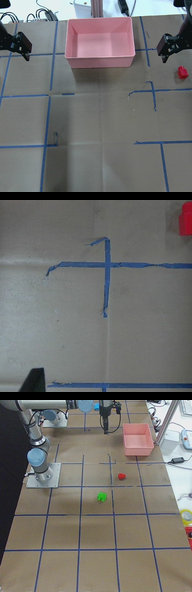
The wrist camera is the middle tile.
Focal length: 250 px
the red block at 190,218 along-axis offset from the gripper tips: 29.2 cm
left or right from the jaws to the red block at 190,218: right
